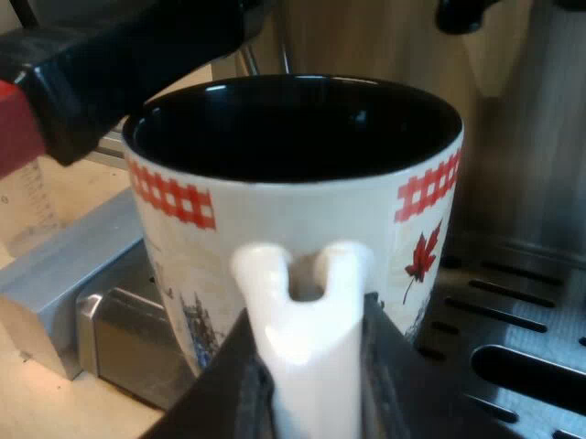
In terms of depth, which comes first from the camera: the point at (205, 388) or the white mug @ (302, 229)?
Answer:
point at (205, 388)
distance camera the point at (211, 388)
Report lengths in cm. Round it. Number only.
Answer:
8
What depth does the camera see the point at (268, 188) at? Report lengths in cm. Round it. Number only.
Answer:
11
